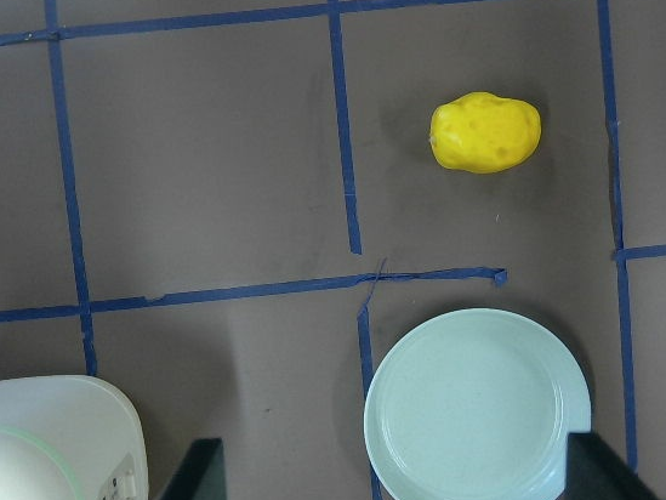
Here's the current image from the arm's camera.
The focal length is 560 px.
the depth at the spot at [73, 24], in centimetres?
48.7 centimetres
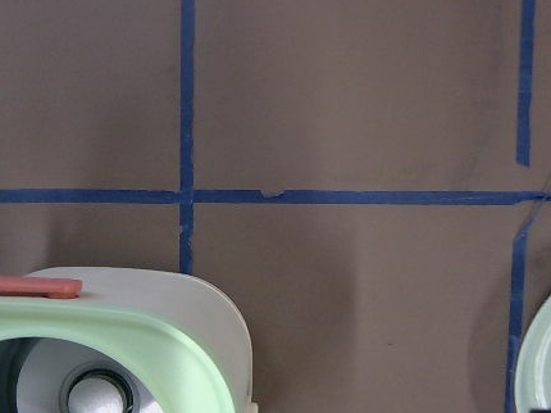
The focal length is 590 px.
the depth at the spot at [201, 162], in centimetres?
43.5 centimetres
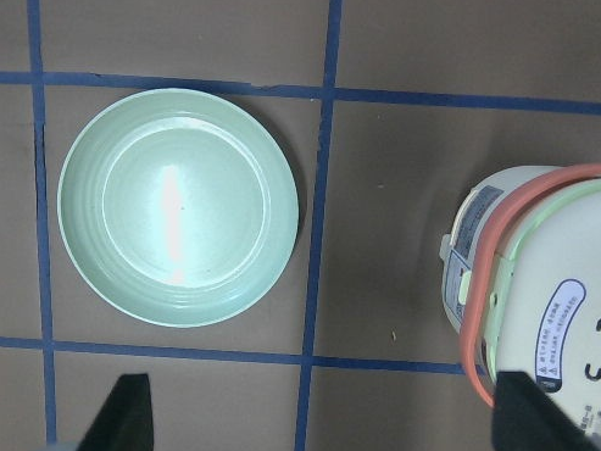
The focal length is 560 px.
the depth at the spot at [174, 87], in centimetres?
47.5 centimetres
